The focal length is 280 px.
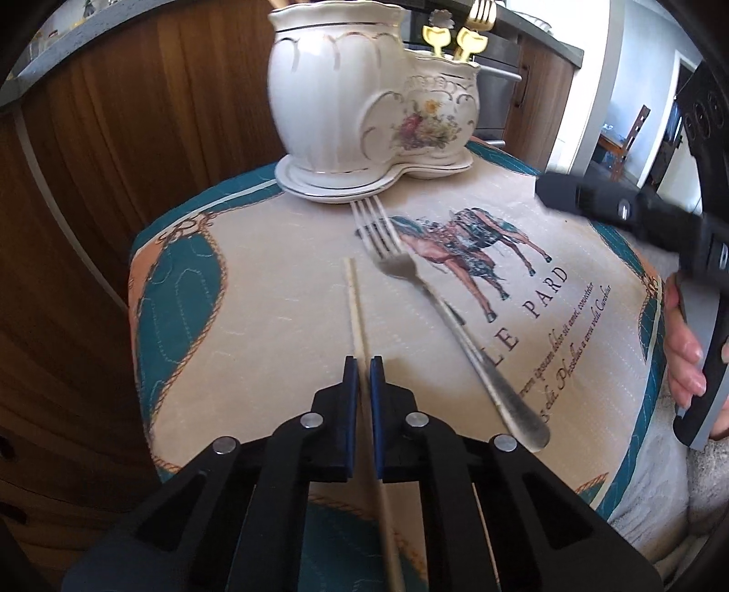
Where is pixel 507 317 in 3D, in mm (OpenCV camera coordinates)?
(86, 11, 149)

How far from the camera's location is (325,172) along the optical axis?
7.06 inches

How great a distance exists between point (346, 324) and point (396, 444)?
0.081 metres

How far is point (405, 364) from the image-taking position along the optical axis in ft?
0.434

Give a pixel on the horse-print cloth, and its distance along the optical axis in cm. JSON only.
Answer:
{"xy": [273, 328], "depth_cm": 14.2}

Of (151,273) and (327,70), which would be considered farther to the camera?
(151,273)

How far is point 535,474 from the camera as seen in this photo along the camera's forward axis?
0.050 meters

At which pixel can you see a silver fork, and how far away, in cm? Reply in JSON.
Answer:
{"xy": [441, 307], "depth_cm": 15.2}

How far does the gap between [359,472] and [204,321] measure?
4.44 inches

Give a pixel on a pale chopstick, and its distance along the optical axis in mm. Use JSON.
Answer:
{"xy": [356, 310], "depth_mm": 150}

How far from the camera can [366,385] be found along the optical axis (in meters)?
0.125

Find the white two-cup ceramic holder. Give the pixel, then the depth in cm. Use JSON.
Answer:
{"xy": [364, 95], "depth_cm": 12.9}

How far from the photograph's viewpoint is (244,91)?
311 mm

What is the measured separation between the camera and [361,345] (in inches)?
5.42

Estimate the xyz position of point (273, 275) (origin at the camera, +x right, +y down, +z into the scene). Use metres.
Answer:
(-0.053, -0.014, 0.163)

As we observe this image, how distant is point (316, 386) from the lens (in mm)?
124

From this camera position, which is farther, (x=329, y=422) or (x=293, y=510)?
(x=329, y=422)

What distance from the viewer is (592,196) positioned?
0.072 meters

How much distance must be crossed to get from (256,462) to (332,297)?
0.103 meters

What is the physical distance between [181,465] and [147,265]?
0.148 m

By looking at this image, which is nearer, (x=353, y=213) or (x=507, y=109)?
(x=353, y=213)
